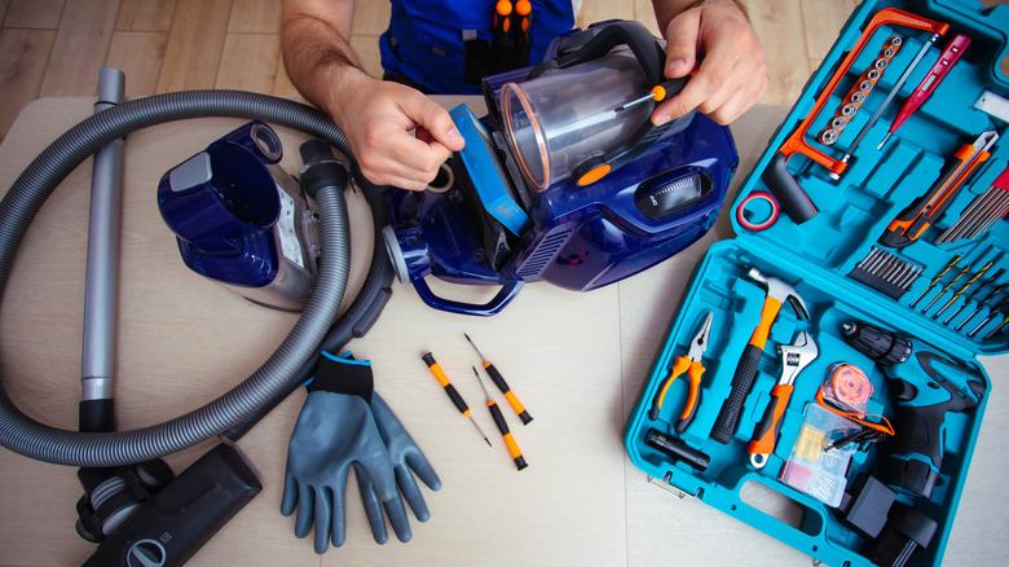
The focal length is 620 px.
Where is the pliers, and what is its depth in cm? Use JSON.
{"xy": [692, 374], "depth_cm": 78.7}
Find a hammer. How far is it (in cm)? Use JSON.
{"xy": [754, 351], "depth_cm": 79.6}
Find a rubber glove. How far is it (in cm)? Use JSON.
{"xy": [335, 451], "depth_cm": 76.5}
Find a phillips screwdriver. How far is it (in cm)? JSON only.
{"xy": [929, 82], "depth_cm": 73.2}
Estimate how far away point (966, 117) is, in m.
0.74
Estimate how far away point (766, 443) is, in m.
0.77
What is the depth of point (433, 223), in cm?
77.5
